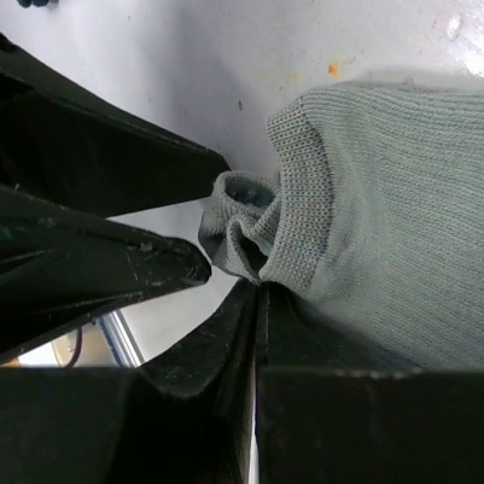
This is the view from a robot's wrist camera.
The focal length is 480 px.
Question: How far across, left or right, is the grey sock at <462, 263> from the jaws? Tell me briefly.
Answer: About 39 mm right.

